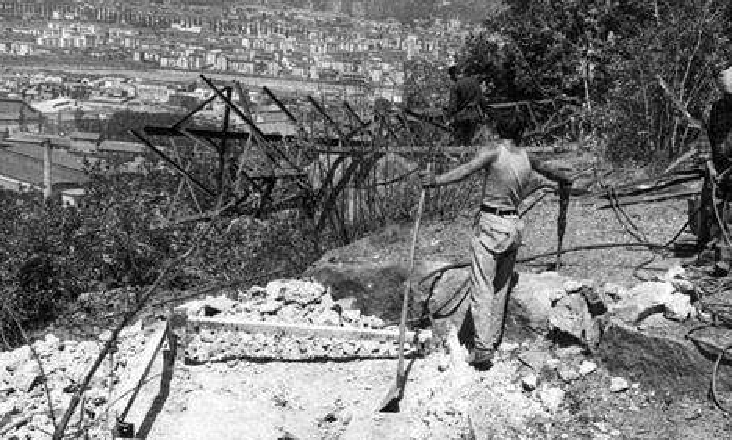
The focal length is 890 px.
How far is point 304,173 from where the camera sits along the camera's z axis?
341 inches

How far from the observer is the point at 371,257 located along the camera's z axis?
7595mm

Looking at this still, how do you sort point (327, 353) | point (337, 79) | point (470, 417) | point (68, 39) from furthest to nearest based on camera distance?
point (68, 39) → point (337, 79) → point (327, 353) → point (470, 417)

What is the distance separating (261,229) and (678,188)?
3.97 metres

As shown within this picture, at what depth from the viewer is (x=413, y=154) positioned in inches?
335

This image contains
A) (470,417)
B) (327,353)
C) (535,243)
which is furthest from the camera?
(535,243)

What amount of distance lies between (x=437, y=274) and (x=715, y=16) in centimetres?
559

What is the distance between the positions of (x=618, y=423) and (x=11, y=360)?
13.6 ft

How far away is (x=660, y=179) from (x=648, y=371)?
3.59 meters

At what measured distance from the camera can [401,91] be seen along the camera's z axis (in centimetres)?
1292

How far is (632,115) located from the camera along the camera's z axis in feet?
33.3

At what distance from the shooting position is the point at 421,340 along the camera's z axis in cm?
614

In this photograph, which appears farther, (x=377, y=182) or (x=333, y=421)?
(x=377, y=182)

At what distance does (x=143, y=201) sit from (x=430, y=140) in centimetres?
289

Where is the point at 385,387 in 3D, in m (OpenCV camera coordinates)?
(0.13, 1.11, 5.86)

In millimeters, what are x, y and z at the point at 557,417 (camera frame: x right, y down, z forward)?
(1118, 1150, 5135)

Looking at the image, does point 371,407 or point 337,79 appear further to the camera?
point 337,79

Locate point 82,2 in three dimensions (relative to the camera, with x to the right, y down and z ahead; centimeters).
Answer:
(-2210, -1691, 6977)

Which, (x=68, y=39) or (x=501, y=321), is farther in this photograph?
(x=68, y=39)

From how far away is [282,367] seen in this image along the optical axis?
6223mm

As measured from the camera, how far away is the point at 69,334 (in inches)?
286

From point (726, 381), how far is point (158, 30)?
50.0 m

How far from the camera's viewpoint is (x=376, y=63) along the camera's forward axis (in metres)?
16.9
